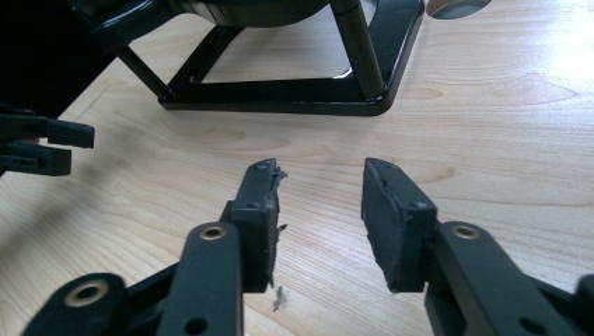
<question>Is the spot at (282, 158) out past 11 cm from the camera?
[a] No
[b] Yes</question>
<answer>[b] Yes</answer>
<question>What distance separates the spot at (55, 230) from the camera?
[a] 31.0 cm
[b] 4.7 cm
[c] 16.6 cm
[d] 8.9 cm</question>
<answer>[a] 31.0 cm</answer>
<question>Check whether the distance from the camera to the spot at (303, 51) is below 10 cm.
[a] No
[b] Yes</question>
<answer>[a] No</answer>
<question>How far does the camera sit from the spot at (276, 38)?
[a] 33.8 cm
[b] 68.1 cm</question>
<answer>[a] 33.8 cm</answer>
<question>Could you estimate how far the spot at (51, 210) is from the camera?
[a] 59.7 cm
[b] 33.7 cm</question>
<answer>[b] 33.7 cm</answer>
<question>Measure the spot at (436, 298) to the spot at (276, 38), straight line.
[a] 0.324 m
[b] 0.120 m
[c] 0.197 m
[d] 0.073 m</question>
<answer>[a] 0.324 m</answer>
